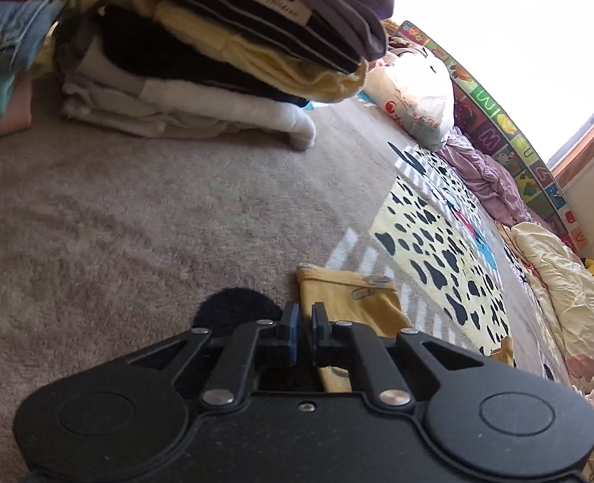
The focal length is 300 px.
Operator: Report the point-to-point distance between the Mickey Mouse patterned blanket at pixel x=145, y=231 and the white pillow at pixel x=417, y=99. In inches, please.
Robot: 36.9 inches.
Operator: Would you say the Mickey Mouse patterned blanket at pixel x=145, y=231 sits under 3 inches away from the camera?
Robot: Nope.
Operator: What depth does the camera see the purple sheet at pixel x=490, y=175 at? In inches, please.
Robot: 40.7 inches.
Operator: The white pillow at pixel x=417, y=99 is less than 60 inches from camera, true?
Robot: Yep.
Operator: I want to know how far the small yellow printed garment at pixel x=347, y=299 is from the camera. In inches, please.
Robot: 6.9 inches.
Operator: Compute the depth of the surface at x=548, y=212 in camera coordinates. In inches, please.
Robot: 49.3 inches.
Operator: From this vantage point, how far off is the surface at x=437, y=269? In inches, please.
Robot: 12.8 inches.
